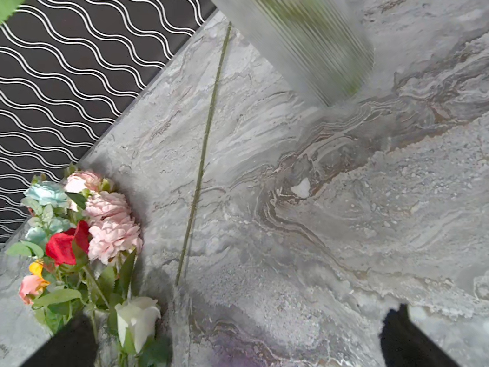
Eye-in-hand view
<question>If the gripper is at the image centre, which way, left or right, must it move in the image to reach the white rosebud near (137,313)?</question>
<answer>Left.</answer>
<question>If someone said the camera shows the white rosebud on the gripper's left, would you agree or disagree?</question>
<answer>Agree.</answer>
